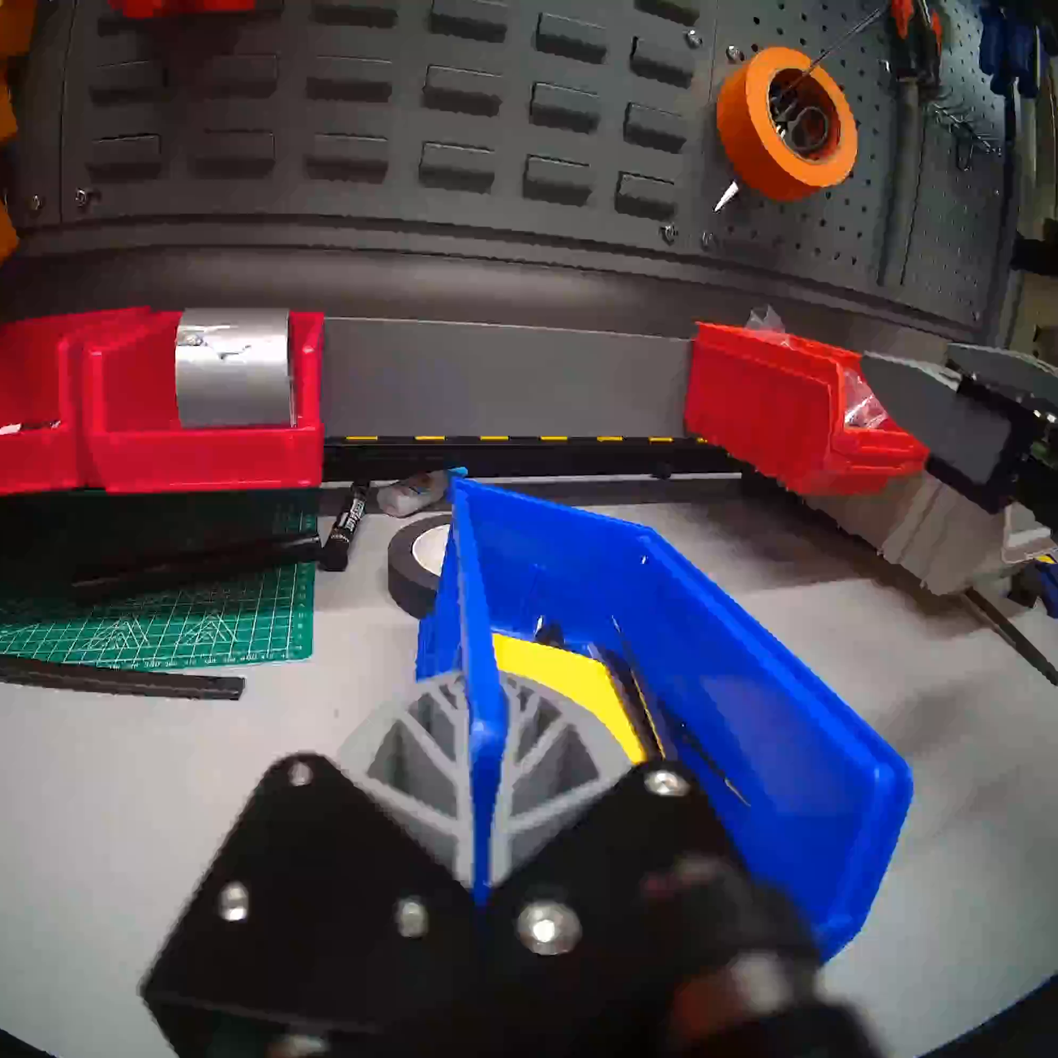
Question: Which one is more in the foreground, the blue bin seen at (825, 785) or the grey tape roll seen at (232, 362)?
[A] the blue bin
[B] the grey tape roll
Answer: [A] the blue bin

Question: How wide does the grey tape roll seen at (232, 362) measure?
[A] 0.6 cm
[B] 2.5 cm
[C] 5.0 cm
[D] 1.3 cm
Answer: [C] 5.0 cm

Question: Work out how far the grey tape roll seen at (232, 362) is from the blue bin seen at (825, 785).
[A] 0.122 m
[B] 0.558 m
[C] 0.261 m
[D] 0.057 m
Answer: [C] 0.261 m

